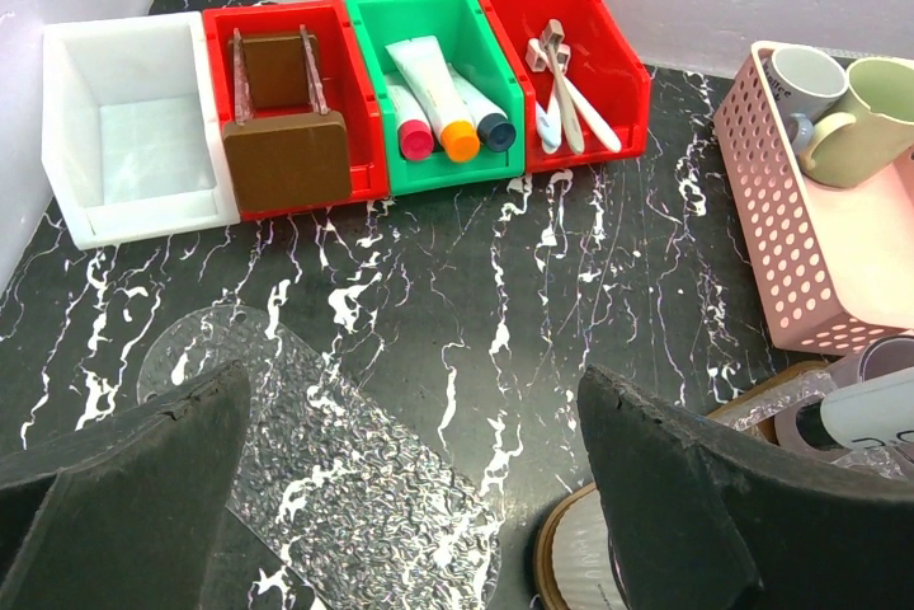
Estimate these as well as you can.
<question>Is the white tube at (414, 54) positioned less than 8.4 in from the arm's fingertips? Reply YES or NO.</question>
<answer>NO</answer>
